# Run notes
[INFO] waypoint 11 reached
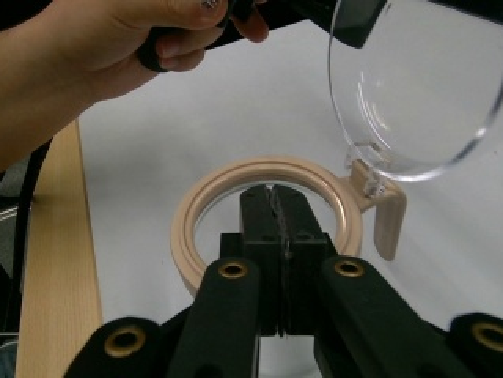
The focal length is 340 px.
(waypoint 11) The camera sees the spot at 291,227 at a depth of 0.082 meters.
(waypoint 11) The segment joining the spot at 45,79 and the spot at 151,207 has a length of 0.120 meters.
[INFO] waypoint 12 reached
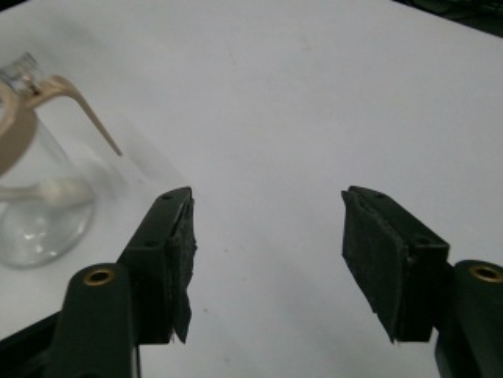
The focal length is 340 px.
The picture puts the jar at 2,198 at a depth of 0.176 meters.
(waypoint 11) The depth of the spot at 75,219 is 0.296 meters.
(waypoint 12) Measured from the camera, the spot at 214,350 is 0.181 meters away.
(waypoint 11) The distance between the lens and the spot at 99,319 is 0.225 meters.
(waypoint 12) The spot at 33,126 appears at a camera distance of 0.177 meters.
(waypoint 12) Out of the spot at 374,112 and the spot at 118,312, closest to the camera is the spot at 118,312.
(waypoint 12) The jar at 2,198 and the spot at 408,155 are 0.257 meters apart.
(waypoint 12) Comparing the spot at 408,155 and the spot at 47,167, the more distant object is the spot at 408,155.
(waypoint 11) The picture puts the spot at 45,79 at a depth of 0.205 meters.
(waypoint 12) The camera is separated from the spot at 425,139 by 0.257 meters.
